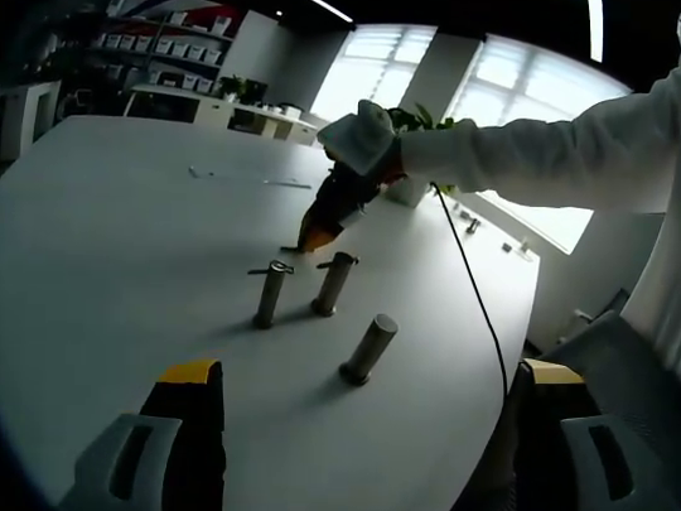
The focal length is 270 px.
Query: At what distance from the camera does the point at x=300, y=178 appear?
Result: about 673 mm
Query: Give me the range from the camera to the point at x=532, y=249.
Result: about 1901 mm
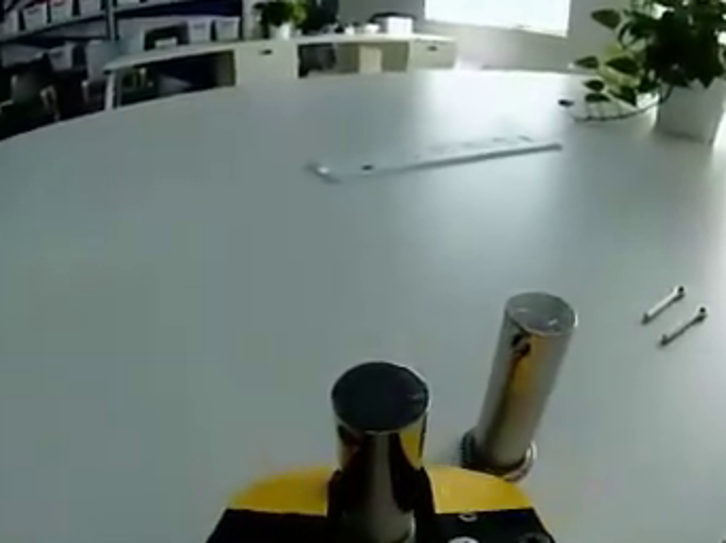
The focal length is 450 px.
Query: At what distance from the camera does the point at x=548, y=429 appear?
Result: about 151 mm
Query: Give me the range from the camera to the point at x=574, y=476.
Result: about 132 mm
